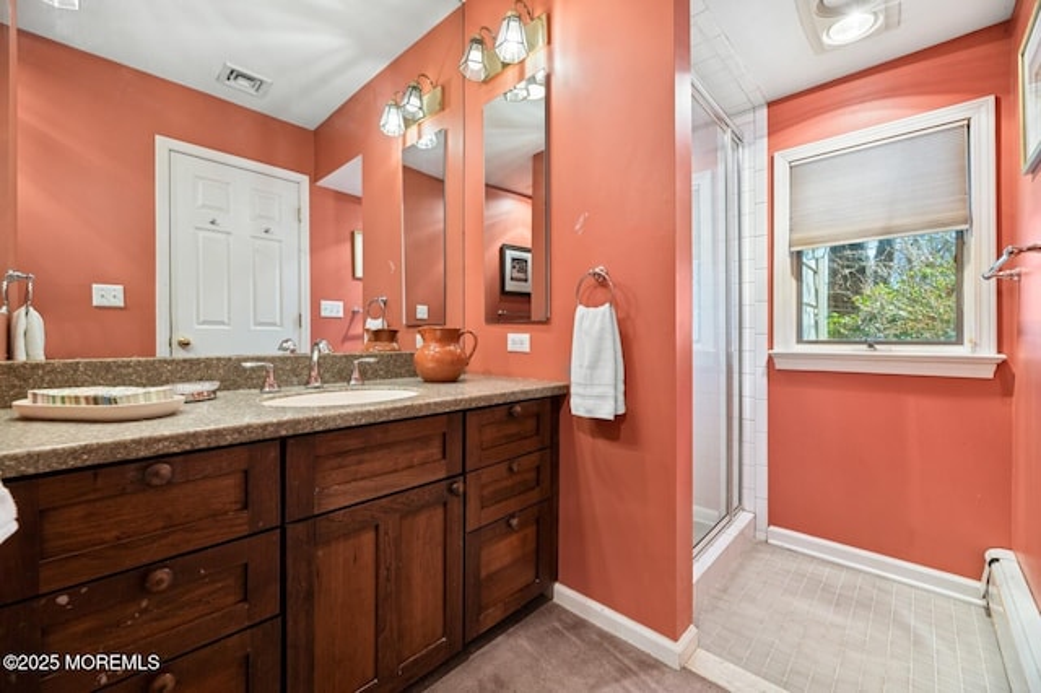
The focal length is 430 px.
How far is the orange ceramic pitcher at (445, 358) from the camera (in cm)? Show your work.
Endpoints: (414, 354), (474, 354)
True size ~ 23.6 cm
Size in pixels = 474 - 414 = 60 px
Distance = focal length * true size / size in pixels = 430 * 23.6 / 60 = 169.1 cm
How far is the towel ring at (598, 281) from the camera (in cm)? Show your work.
Endpoints: (575, 289), (614, 289)
True size ~ 13.8 cm
Size in pixels = 614 - 575 = 39 px
Distance = focal length * true size / size in pixels = 430 * 13.8 / 39 = 152.2 cm
